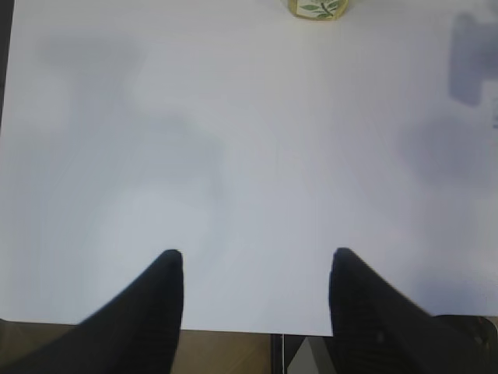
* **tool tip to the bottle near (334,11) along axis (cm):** 31.1
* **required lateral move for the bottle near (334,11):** right
